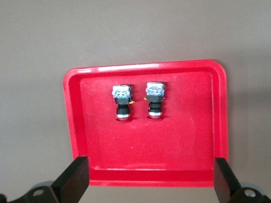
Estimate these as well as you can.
Question: quick check: the red tray at (x=220, y=115) left or right of the tool tip
Reply in plain English.
Answer: That's right.

Question: What's the forward offset of the red tray at (x=220, y=115) from the fingertips along the tool axis? Reply in plain English.
Answer: About 0.256 m along the axis.

